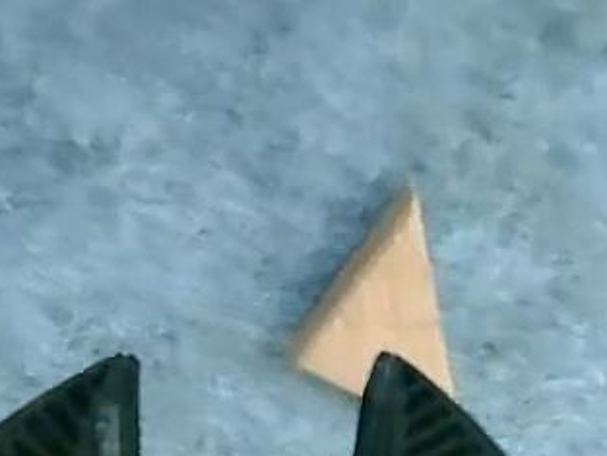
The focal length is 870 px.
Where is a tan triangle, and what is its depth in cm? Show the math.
Pixel: (381, 307)
Endpoints: (309, 315), (435, 291)
Span in pixels = √((435 - 309)² + (315 - 291)²) = 128 px
True span ≈ 2.1 cm
Distance = focal length × true span / span in pixels = 870 × 2.1 / 128 = 14.3 cm
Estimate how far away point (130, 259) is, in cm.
14.7
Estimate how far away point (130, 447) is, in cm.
11.8
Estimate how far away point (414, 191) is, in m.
0.141
